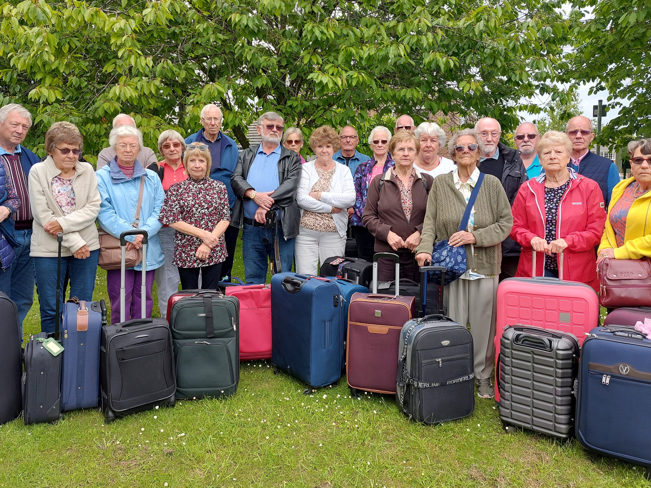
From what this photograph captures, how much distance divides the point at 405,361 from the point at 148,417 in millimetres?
1880

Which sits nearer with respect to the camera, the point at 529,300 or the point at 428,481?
the point at 428,481

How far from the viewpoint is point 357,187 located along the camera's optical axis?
510 centimetres

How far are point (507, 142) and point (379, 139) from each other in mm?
7641

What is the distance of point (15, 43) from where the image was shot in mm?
6180

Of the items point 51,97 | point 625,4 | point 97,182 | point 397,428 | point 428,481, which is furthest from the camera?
point 625,4

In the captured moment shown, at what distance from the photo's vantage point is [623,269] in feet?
10.8

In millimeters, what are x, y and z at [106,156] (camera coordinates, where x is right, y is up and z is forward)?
(-2130, 857, 4758)

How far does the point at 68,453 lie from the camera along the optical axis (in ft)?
10.0

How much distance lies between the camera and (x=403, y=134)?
4.32m

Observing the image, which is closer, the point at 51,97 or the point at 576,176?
the point at 576,176

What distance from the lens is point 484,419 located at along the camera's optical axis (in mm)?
3488

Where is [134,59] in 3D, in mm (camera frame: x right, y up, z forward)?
(-2231, 2158, 5715)

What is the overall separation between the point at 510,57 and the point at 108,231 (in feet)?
18.2

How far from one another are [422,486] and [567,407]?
109cm

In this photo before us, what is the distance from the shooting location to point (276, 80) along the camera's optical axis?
7.26 m

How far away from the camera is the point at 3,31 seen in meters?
5.57

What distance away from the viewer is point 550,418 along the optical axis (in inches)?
123

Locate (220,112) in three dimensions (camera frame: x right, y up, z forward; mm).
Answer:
(-1163, 1458, 5406)

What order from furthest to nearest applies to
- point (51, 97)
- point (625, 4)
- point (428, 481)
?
point (625, 4), point (51, 97), point (428, 481)

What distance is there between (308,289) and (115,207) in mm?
1854

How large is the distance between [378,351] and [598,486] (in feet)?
5.17

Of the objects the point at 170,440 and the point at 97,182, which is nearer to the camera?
the point at 170,440
